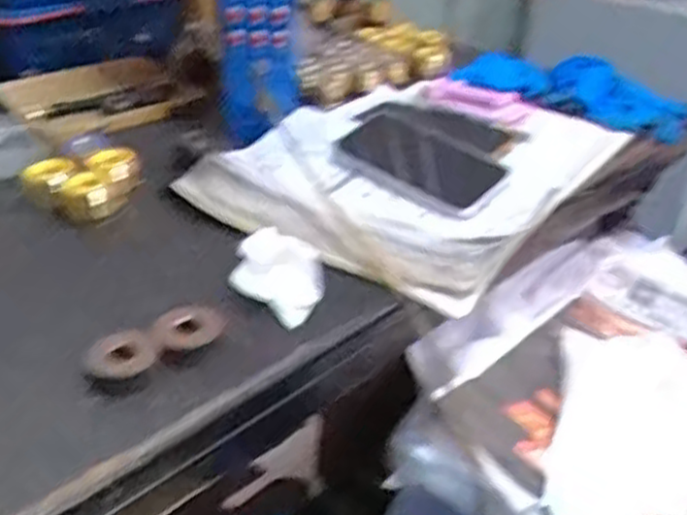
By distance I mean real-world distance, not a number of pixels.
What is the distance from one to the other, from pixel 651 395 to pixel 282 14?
0.483 meters

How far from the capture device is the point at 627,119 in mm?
777

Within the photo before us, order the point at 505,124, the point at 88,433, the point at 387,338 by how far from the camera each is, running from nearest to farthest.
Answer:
the point at 88,433 → the point at 387,338 → the point at 505,124

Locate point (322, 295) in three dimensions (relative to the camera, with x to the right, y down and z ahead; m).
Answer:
(-0.014, 0.025, 0.509)

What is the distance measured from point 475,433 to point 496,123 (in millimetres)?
292

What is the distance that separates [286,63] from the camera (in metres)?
0.717

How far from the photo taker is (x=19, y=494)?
382mm

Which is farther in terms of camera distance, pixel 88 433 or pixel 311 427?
pixel 311 427

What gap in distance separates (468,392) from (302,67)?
0.433m

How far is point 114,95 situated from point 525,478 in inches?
21.07

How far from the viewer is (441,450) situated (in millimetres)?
592

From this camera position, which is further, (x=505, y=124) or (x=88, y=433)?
(x=505, y=124)

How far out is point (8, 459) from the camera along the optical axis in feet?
1.307

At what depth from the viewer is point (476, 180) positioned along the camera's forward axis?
0.622 meters

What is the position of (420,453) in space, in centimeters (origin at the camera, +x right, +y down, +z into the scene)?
(6.1, 15.4, 60.5)

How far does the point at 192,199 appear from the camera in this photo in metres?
0.605

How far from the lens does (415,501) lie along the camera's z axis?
62.6 cm

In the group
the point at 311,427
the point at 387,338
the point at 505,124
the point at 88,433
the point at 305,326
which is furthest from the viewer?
the point at 505,124

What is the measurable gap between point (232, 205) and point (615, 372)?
39.0cm

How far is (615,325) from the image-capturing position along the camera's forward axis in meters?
0.772

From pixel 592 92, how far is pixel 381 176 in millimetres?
311

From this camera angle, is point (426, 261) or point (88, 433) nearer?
point (88, 433)

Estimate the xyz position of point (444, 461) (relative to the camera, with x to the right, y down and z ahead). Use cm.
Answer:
(7.7, 15.6, 58.7)
